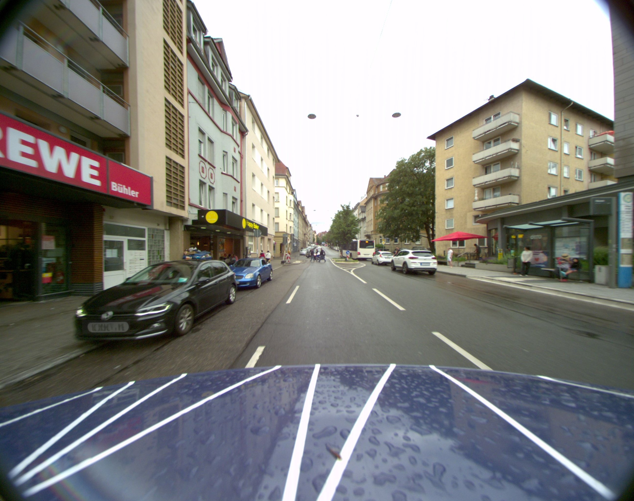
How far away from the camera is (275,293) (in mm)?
8785

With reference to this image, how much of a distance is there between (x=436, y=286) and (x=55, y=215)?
54.6 feet

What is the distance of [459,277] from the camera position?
1344 cm

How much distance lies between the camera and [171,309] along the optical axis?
164 inches

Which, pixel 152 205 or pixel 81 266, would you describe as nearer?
pixel 81 266

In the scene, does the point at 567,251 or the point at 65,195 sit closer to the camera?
the point at 65,195

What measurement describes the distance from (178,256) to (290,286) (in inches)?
247

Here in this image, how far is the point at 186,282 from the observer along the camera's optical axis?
5.80 meters

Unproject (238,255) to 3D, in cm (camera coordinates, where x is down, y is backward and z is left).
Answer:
(18, -2073, 744)

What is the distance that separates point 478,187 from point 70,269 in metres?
33.1

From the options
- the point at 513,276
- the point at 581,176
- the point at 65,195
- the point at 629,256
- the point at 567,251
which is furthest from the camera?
the point at 581,176

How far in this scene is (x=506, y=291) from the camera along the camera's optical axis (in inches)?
369

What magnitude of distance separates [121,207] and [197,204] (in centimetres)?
586

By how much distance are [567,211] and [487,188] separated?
43.4 feet

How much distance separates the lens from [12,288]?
6.70m

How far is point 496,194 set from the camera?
2490cm

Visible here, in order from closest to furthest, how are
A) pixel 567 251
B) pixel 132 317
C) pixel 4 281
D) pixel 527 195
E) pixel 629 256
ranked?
1. pixel 132 317
2. pixel 4 281
3. pixel 629 256
4. pixel 567 251
5. pixel 527 195

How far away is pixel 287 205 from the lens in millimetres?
48484

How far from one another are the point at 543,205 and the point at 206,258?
70.4ft

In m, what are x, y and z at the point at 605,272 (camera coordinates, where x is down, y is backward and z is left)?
(0.74, -8.68, -11.19)

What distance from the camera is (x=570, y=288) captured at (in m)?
8.70

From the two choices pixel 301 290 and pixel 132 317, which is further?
pixel 301 290

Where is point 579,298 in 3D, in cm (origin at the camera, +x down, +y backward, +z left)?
(149, -729, -855)
